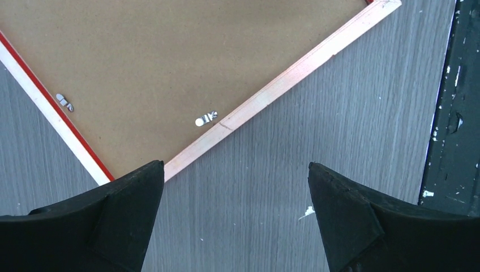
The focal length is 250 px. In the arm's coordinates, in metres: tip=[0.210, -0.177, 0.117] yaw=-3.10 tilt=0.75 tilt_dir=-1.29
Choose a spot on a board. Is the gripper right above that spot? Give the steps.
Board: at (152, 62)
Where the gripper would land: (259, 140)
Gap right in the image ≈ -0.111 m
Gap up in the image ≈ 0.079 m
Image right, in the arm's axes = (cos(yaw), sin(yaw)) = (cos(-3.10), sin(-3.10)) = (-0.999, -0.042)
Image up, in the arm's axes = (-sin(yaw), cos(yaw)) = (0.042, -0.999)
Move = gap right × image right + gap up × image up = -0.111 × (-0.999, -0.042) + 0.079 × (0.042, -0.999) = (0.114, -0.074) m
Goal = tip + move = (0.210, -0.177) + (0.114, -0.074) = (0.324, -0.251) m
Length of the move = √(0.114² + (-0.074)²) = 0.136 m
Lined up (within 0.02 m)? 0.136 ≥ 0.02, so no
